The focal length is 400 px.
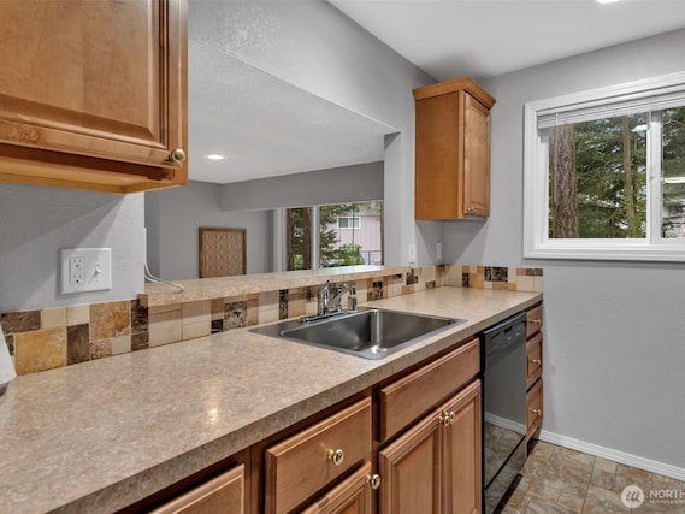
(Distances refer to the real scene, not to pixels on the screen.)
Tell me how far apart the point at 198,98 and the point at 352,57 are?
2.55ft

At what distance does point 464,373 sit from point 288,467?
0.90 meters

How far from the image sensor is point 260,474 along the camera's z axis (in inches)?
31.7

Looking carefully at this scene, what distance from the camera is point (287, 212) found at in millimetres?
6561

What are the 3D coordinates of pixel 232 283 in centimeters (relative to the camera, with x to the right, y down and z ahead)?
(-43, 10, 155)

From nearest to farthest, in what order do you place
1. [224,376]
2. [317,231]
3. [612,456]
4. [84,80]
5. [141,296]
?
1. [84,80]
2. [224,376]
3. [141,296]
4. [612,456]
5. [317,231]

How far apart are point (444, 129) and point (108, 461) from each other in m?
2.32

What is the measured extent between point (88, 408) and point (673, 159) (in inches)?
114

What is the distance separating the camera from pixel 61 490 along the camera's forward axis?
21.3 inches

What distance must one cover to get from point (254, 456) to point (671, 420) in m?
2.42

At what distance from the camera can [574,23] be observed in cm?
204

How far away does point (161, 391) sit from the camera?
2.94 feet

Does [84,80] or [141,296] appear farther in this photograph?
[141,296]

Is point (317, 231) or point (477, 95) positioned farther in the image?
point (317, 231)

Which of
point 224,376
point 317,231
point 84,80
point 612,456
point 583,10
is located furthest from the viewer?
point 317,231

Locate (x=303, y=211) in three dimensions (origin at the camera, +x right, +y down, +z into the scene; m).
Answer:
(-0.60, -0.72, 6.25)

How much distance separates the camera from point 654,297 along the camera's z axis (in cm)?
217

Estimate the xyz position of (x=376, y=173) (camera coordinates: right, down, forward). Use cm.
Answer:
(35, -85, 409)

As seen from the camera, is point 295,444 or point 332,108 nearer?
point 295,444

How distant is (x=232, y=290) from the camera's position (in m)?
1.45

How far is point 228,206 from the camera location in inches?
230

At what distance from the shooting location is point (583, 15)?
196cm

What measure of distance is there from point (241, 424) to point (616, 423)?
2.45 m
